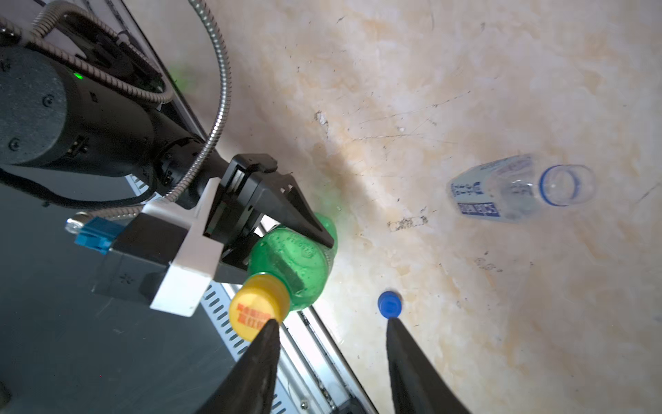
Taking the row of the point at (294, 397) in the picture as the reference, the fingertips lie above it.
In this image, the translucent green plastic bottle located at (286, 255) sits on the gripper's left.
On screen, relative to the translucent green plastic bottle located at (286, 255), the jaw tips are lower.
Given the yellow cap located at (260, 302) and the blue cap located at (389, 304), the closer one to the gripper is the yellow cap.
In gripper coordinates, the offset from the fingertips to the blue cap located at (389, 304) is 7.7 centimeters right, 17.3 centimeters down and 16.9 centimeters forward.
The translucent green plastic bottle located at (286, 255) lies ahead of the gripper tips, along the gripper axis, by 7.4 centimeters.
